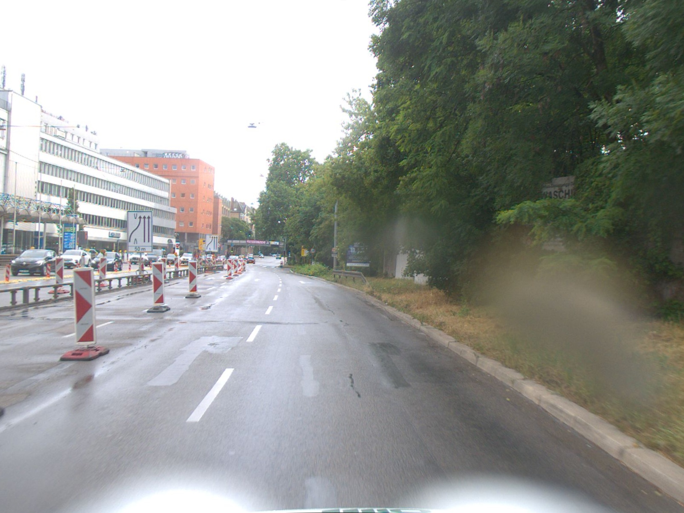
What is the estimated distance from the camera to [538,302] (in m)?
13.1

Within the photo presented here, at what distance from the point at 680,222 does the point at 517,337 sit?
4124 mm

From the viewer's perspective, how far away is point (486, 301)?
1883cm

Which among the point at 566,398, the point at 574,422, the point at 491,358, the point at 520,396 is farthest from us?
the point at 491,358

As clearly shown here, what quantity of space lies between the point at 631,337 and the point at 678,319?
0.99 m

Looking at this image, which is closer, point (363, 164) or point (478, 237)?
point (478, 237)

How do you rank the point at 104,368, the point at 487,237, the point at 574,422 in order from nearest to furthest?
the point at 574,422, the point at 104,368, the point at 487,237

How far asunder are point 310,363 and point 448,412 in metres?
3.36

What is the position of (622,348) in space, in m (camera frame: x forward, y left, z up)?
(8.84, -3.59, -1.12)

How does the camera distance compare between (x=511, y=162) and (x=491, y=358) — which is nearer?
(x=491, y=358)

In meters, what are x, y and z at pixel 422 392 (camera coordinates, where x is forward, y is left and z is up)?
(8.00, -0.92, -1.50)

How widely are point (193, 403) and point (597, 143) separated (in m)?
21.1

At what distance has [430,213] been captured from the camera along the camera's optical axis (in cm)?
1892

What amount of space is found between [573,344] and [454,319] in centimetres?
563

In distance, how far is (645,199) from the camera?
1253 cm

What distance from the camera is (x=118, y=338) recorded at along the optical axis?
12.5 m

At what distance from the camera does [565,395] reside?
7.29 meters

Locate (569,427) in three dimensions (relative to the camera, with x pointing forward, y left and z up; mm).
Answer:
(6447, -2123, -1519)

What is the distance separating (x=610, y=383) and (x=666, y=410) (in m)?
0.99

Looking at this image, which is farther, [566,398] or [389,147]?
[389,147]

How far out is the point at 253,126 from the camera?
4196 centimetres

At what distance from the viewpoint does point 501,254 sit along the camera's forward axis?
57.9 feet

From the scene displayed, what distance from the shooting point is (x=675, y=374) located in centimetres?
721
